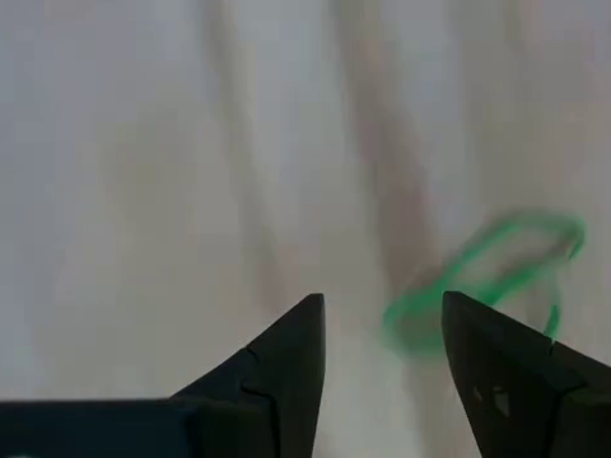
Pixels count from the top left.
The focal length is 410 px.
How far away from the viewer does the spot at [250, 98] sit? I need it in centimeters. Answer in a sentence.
The z-distance from the camera to the spot at [250, 98] is 16.2 centimeters.
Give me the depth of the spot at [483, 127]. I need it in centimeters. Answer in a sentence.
Measured from the camera, the spot at [483, 127] is 16.2 centimeters away.
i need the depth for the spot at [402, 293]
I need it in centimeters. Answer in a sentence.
In camera coordinates, the spot at [402, 293] has a depth of 16.6 centimeters.
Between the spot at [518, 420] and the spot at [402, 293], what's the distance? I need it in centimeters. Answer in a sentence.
The spot at [518, 420] and the spot at [402, 293] sit about 10.1 centimeters from each other.
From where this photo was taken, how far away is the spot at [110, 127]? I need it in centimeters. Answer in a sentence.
The spot at [110, 127] lies at roughly 16.3 centimeters from the camera.
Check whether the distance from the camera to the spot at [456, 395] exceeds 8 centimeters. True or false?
True
